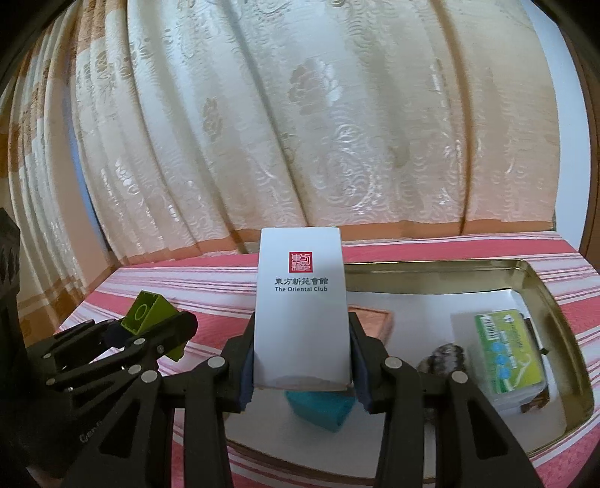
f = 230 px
Has the white box at (302,308) got more than 0.17 meters of space between it and the camera? (yes/no)
no
I need to know: is the copper-coloured flat box at (375,318) over 0.3 meters from the camera? (yes/no)
no
Pixel (465,272) or pixel (360,361): which one is farther away from the camera?
pixel (465,272)
How much farther into the scene does pixel (456,330) lie than pixel (285,332) in m? Roughly is fine.
0.09
